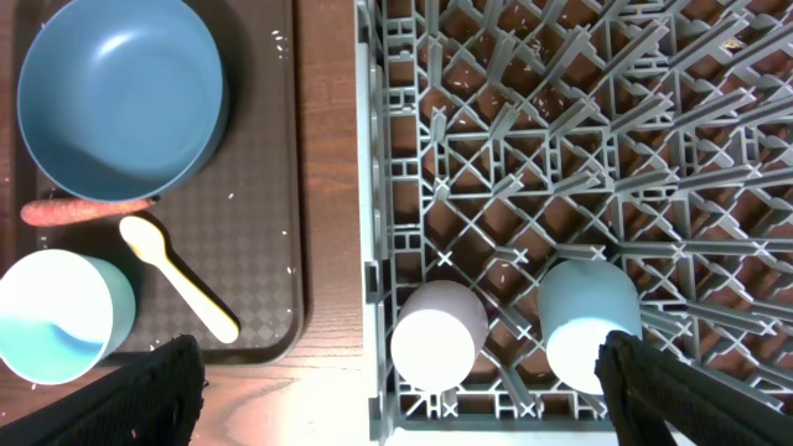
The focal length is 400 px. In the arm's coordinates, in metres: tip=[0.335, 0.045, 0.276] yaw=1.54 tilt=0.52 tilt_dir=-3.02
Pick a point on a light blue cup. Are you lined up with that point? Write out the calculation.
Light blue cup: pixel (67, 296)
Spot straight below the gripper: (419, 288)
Error right in the image ≈ -0.353 m
Error up in the image ≈ -0.016 m
Image right, in the arm's axes = (cos(yaw), sin(yaw)) = (cos(1.54), sin(1.54)) = (0.031, 1.000)
Image up, in the arm's axes = (-sin(yaw), cos(yaw)) = (-1.000, 0.031)
Move = error right · image right + error up · image up = -0.353 · (0.031, 1.000) + (-0.016) · (-1.000, 0.031) = (0.005, -0.353) m
New position = tip + move = (0.335, 0.045) + (0.005, -0.353) = (0.340, -0.308) m
Distance to move = √(0.005² + (-0.353)²) = 0.353 m
Lined up (within 0.02 m)? 0.353 ≥ 0.02, so no
